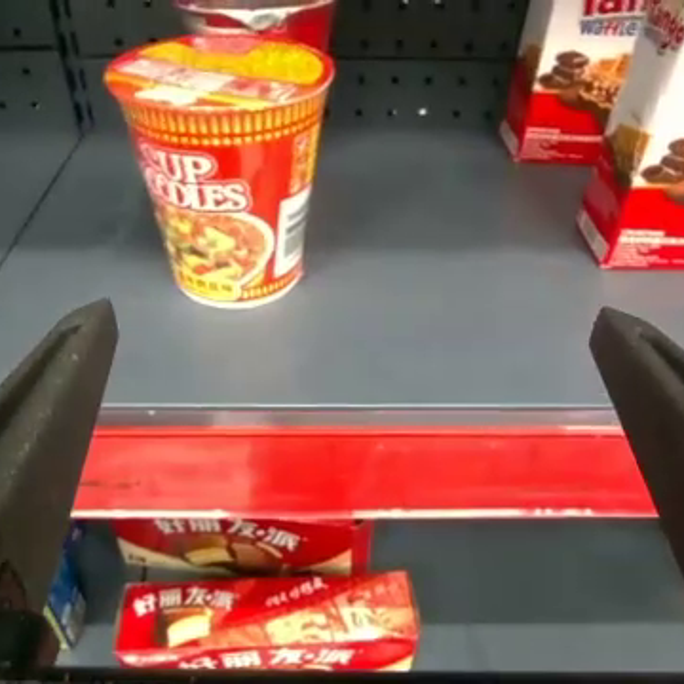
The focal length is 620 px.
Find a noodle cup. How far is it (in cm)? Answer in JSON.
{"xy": [217, 94], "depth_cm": 24.8}
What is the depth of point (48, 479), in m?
0.09
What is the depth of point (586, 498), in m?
0.26
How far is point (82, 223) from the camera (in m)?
0.38
